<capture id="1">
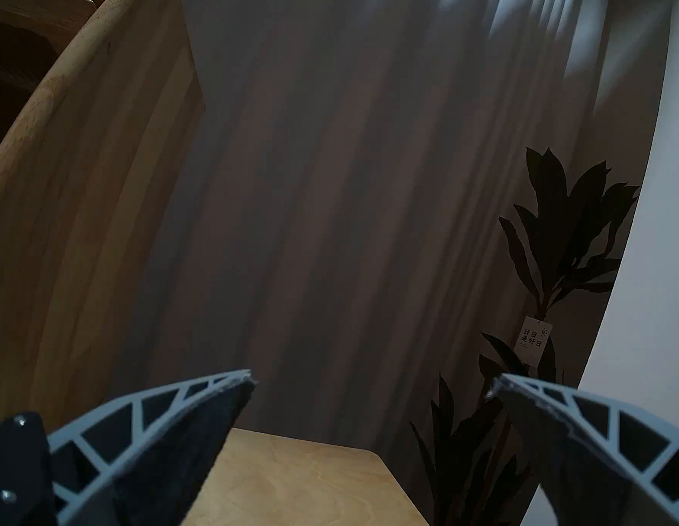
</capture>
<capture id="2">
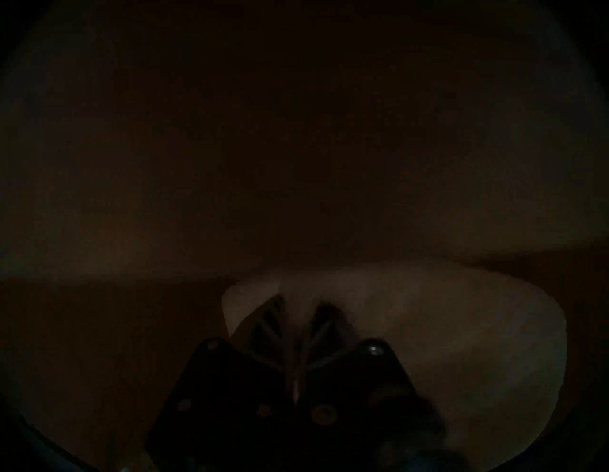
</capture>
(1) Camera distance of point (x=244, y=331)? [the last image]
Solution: Depth: 0.089 m.
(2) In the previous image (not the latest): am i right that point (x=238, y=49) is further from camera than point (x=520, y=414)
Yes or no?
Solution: yes
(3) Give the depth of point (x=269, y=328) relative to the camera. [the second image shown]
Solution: 0.093 m, roughly.
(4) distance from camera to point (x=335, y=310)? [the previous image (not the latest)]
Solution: Point (x=335, y=310) sits about 1.127 m away.
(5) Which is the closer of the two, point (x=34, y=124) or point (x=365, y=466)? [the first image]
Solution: Should be point (x=34, y=124).
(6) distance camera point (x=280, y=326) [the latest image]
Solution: Maybe 0.099 m.
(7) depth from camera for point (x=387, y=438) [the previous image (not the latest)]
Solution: Roughly 1.196 m from the viewpoint.
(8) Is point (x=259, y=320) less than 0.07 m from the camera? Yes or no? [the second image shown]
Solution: no
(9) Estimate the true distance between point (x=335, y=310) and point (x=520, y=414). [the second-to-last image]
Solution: approx 1.047 m
